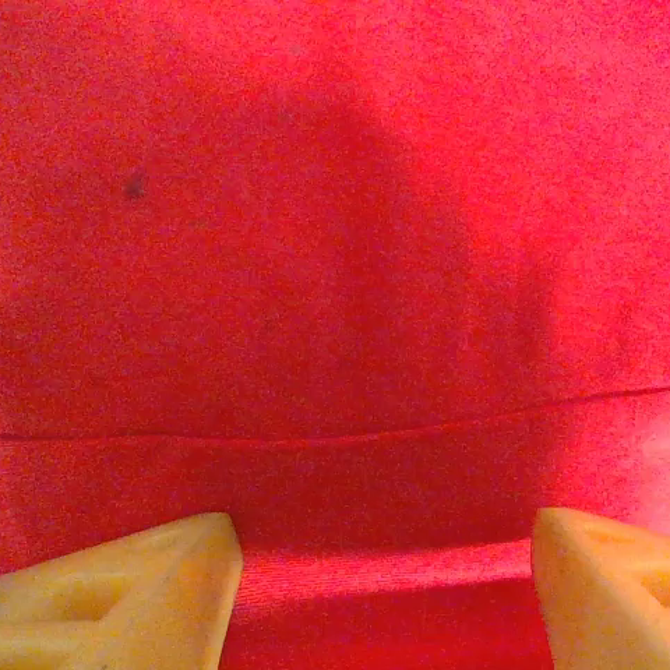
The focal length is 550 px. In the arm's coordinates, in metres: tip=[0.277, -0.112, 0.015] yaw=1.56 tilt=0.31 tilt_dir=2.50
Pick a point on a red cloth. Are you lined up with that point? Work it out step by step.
Red cloth: pixel (371, 278)
Where the gripper would land: (380, 529)
Gap right in the image ~ -0.001 m
Gap up in the image ~ 0.044 m
Image right, in the arm's axes = (cos(yaw), sin(yaw)) = (cos(1.56), sin(1.56)) = (0.011, 1.000)
Image up, in the arm's axes = (-sin(yaw), cos(yaw)) = (-1.000, 0.011)
Move = gap right * image right + gap up * image up = -0.001 * (0.011, 1.000) + 0.044 * (-1.000, 0.011) = (-0.044, -0.001) m
Goal = tip + move = (0.277, -0.112) + (-0.044, -0.001) = (0.233, -0.113) m
Length of the move = sqrt((-0.044)**2 + (-0.001)**2) = 0.044 m
Lined up (within 0.02 m)? 0.044 >= 0.02, so no
